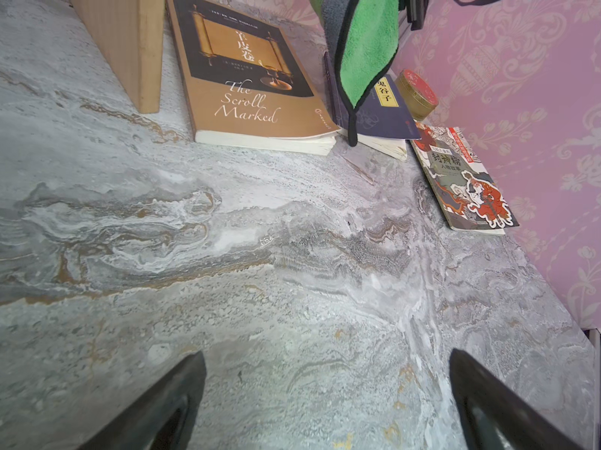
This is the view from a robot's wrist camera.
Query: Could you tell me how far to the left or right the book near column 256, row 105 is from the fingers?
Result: For the book near column 256, row 105: 7 cm left.
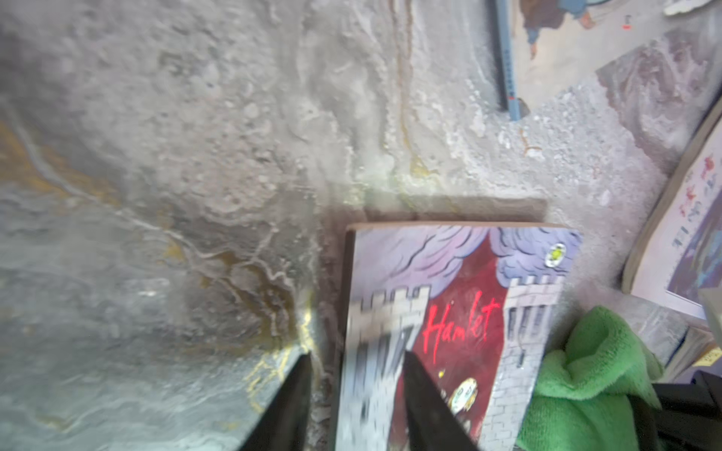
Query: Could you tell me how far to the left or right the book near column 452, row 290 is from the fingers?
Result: For the book near column 452, row 290: 4 cm right.
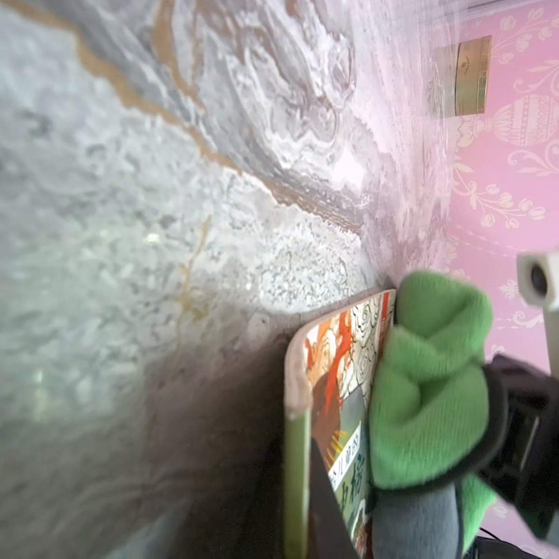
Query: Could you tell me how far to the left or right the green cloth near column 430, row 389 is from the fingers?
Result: For the green cloth near column 430, row 389: 7 cm right.
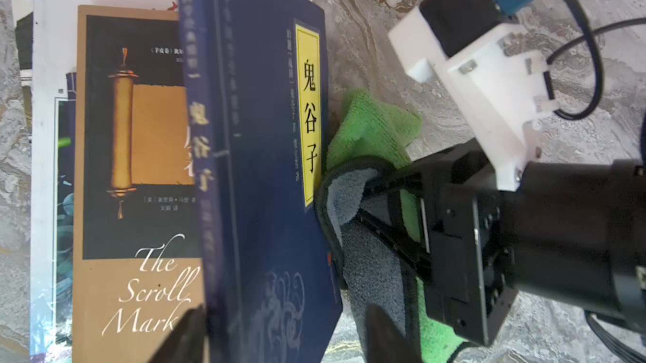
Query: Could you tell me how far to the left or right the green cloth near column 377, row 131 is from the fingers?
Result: For the green cloth near column 377, row 131: 6 cm right.
